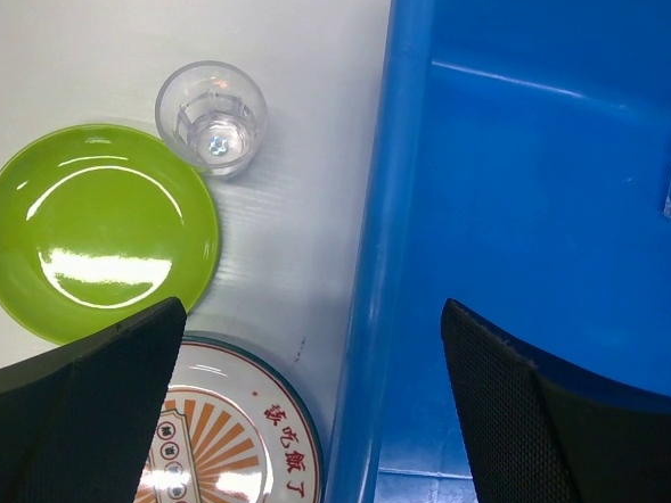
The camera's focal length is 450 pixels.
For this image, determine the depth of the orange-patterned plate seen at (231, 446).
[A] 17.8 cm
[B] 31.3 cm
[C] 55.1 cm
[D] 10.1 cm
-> B
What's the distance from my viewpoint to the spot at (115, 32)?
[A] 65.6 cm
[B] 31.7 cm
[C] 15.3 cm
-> B
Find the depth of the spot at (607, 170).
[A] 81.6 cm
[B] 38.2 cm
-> B
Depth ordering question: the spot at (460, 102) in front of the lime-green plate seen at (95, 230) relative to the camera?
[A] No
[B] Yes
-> A
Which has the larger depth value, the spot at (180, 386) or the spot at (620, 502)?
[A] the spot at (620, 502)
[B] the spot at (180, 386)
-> B
